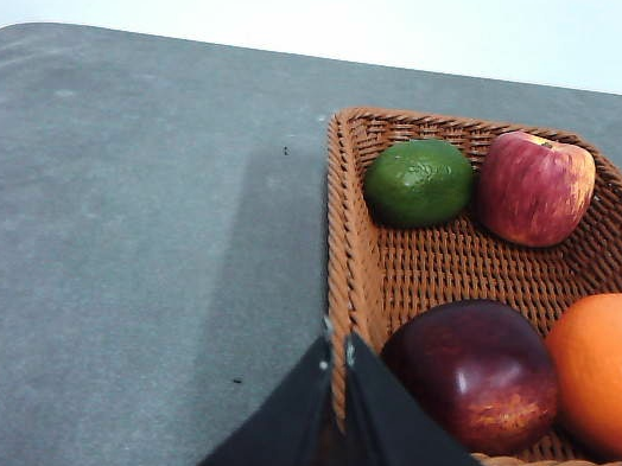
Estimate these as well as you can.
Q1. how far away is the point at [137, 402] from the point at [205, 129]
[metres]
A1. Approximately 0.290 m.

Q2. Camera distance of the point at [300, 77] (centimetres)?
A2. Maybe 63.3 cm.

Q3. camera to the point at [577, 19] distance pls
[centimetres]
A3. I'd say 66.0 cm.

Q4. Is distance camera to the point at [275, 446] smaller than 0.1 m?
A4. Yes

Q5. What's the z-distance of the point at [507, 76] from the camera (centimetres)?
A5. Maybe 70.7 cm.

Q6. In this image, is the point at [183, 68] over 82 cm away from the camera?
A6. No

